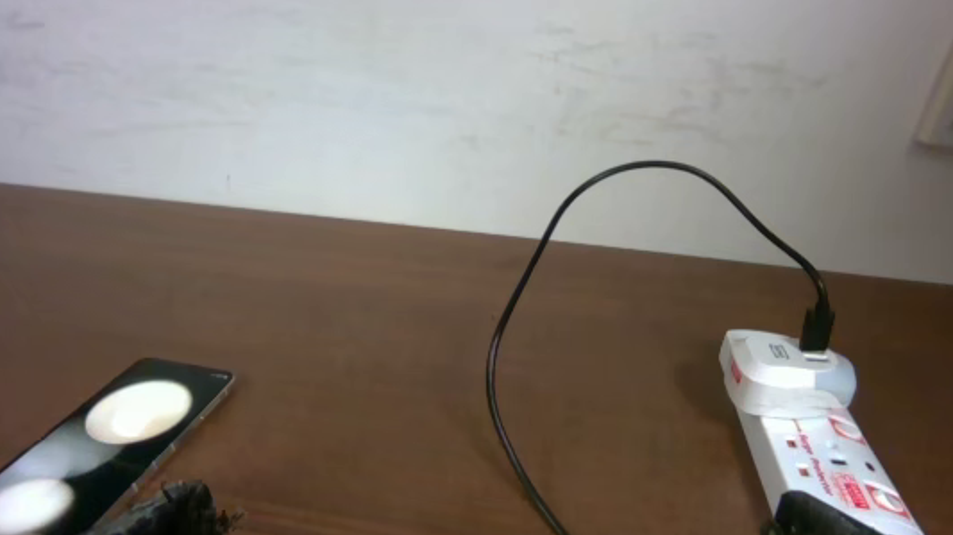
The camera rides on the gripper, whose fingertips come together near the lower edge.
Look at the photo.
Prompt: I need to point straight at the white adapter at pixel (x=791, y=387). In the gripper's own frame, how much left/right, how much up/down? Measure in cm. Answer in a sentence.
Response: The in-plane displacement from the gripper axis to the white adapter at pixel (x=791, y=387) amounts to 17.3cm to the right and 11.7cm down.

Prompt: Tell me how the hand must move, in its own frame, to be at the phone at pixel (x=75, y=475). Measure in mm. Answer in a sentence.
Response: The hand-frame displacement from the fingertips to the phone at pixel (x=75, y=475) is 223mm to the left, 137mm down and 164mm forward.

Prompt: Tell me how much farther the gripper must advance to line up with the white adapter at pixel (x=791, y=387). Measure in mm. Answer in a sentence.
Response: Only counting the approach direction, the white adapter at pixel (x=791, y=387) is forward of the fingertip plane by 221mm.

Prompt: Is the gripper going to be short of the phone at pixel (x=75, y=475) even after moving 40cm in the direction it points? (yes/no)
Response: No.

